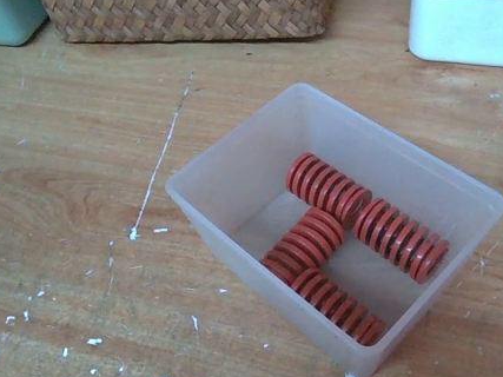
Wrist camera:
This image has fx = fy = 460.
> What gripper opening do I need for the large red spring @ [318, 183], in meters? Leave out the unit.
0.027
> How far are the translucent plastic box @ [231, 193] and the large red spring @ [318, 183] from each other, in meters? Leave out the unit.
0.055
> Please, the length of the large red spring @ [318, 183], in meters? Leave out the unit.
0.053
